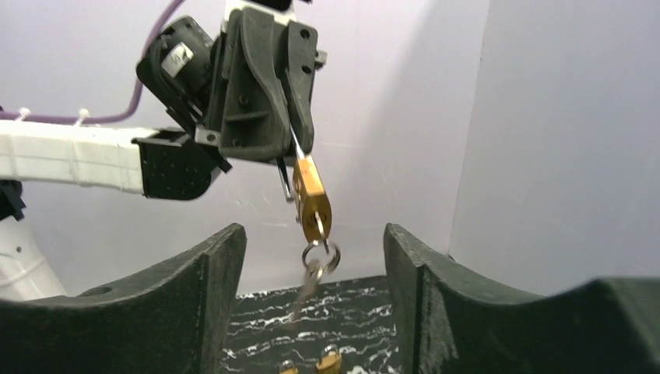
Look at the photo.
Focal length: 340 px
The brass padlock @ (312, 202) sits 16mm from the gripper's fingertips.
